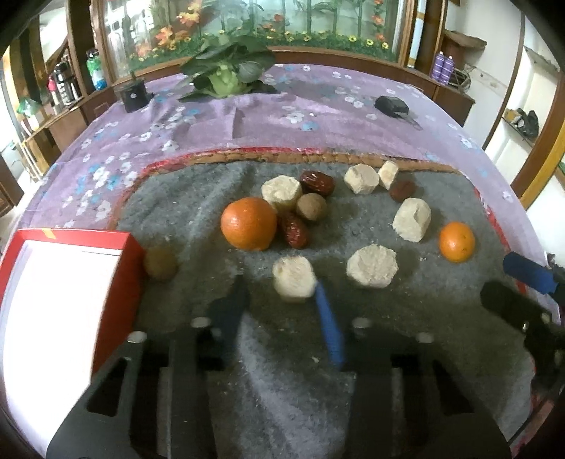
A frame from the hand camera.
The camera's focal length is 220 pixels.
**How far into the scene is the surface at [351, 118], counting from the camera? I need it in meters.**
Looks like 0.23 m.

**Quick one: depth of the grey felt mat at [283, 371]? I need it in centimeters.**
Its depth is about 10 cm.

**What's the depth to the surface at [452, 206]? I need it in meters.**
Close to 0.17 m.

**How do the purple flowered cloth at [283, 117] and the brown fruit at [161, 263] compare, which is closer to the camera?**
The brown fruit is closest.

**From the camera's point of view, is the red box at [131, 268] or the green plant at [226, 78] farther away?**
The green plant, by depth.

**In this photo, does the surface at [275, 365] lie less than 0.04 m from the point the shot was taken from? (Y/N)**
N.

